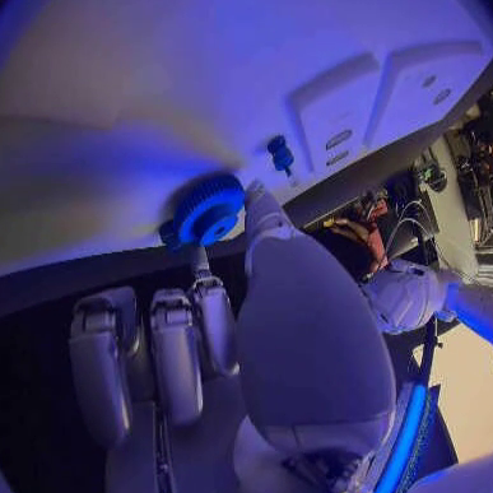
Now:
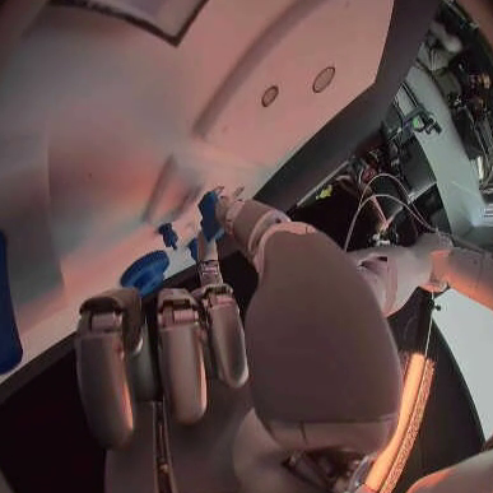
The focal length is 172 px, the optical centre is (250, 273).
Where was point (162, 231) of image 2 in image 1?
[276, 144]
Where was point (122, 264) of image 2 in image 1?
[202, 161]
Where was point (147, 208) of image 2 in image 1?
[306, 87]
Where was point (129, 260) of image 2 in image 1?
[213, 161]
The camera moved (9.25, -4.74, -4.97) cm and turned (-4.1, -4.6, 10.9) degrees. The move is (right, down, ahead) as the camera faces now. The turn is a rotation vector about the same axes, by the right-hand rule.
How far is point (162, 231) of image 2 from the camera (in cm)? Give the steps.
In image 1: (276, 144)
Lens distortion: too large to triangulate
Estimated depth ≈ 14.5 cm
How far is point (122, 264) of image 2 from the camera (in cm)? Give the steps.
In image 1: (202, 161)
Lens distortion: too large to triangulate
Estimated depth ≈ 14.0 cm
